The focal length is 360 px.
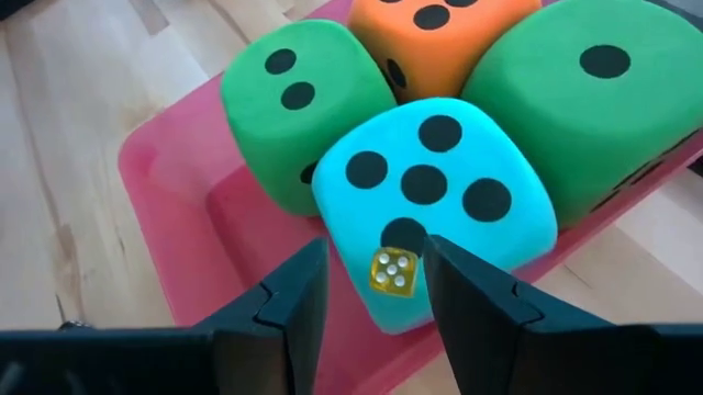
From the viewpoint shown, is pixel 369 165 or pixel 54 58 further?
pixel 54 58

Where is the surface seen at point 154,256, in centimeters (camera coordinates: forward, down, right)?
(16.7, 2.8, -9.1)

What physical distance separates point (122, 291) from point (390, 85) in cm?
22.1

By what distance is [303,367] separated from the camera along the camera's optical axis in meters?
0.07

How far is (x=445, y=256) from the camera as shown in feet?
0.29

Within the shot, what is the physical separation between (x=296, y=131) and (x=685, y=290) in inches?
7.87

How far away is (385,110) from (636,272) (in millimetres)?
150

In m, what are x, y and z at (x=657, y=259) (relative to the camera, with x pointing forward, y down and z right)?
(0.178, 0.032, 0.155)

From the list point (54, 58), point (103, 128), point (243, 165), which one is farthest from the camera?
point (54, 58)

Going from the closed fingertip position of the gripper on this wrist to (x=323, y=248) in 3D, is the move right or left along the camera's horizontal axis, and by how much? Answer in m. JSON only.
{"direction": "left", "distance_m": 0.017}

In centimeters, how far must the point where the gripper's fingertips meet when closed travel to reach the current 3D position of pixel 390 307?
3.1

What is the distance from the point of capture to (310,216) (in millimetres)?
231

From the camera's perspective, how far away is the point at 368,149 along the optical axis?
0.481 ft

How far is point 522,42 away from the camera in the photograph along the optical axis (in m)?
0.15

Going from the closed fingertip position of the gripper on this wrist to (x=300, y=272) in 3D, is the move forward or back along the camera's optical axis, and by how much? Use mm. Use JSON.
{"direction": "back", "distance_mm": 29}

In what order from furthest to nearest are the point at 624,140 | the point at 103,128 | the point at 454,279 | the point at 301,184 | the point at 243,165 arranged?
1. the point at 103,128
2. the point at 243,165
3. the point at 301,184
4. the point at 624,140
5. the point at 454,279

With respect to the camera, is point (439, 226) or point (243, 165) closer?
point (439, 226)

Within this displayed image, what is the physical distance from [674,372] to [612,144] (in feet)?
0.39

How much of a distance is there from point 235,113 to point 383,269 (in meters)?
0.10

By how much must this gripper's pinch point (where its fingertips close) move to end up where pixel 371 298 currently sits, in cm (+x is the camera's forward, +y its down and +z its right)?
(2.3, 1.9, -0.2)

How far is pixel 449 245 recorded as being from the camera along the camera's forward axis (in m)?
0.10

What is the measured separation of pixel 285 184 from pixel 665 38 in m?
0.17

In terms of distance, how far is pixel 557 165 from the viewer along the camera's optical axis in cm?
13.7

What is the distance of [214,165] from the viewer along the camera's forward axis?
0.807ft

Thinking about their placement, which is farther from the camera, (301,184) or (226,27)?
(226,27)

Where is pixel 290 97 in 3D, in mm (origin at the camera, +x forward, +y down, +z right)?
(168, -46, -27)

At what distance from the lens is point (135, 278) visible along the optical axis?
9.58 inches
